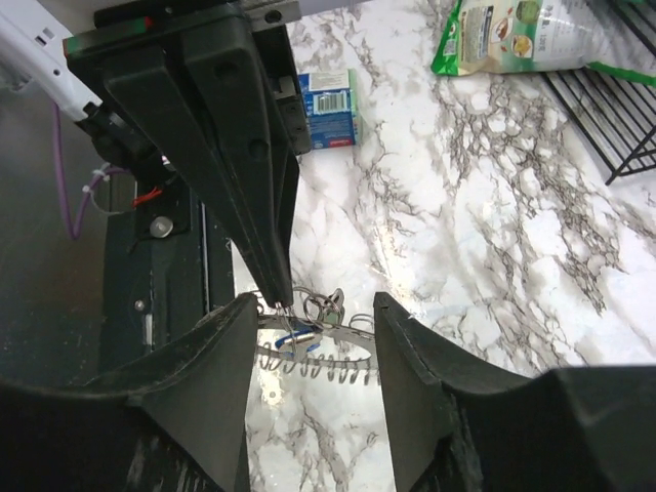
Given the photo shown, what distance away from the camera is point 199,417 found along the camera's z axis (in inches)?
3.19

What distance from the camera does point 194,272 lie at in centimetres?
48.2

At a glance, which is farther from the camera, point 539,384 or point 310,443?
point 310,443

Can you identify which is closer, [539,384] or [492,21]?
[539,384]

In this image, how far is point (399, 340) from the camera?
0.095 metres

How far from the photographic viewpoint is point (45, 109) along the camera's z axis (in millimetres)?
631

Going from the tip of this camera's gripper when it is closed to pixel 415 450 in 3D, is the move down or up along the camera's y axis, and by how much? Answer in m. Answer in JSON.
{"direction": "down", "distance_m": 0.019}

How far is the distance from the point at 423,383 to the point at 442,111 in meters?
0.525

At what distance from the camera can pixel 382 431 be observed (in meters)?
0.388

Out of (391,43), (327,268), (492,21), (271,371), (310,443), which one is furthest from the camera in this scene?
(391,43)

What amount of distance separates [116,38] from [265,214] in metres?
0.081

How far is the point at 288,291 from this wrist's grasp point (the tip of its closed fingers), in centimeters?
5.0

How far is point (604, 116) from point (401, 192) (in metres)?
0.267

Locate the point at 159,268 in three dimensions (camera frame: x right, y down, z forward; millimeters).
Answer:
(-209, 24, 489)

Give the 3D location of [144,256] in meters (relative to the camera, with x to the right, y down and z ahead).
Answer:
(-0.232, 0.011, 0.497)

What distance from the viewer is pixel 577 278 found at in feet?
1.386

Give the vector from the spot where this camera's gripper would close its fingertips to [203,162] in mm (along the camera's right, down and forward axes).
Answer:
(-43, -53, 6)

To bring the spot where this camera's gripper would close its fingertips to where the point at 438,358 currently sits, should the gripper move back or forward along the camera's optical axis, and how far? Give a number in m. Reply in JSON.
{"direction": "back", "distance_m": 0.065}

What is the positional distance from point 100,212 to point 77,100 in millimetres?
184

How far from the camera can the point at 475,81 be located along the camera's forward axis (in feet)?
1.790

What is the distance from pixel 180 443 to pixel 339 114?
447 millimetres

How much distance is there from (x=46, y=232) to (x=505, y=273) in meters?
0.581

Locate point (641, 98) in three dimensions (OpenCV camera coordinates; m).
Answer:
(0.383, -0.184, 0.491)

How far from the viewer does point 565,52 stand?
468 mm

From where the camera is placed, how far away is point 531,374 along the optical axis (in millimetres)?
391

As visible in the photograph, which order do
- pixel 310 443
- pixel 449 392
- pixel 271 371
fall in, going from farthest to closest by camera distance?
pixel 271 371 > pixel 310 443 > pixel 449 392

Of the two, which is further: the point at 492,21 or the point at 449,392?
the point at 492,21
